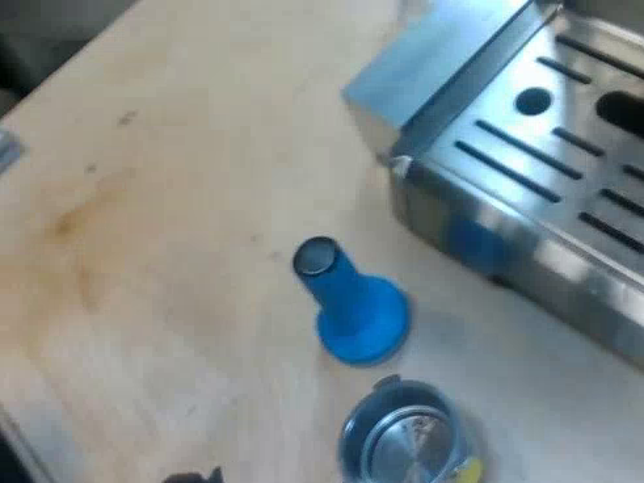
As the crow flies, the loose holder located at (398, 446) to the blue tamper located at (350, 309) is 7.1 cm.
To fit around the blue tamper, the fingers should spread 4.3 cm.
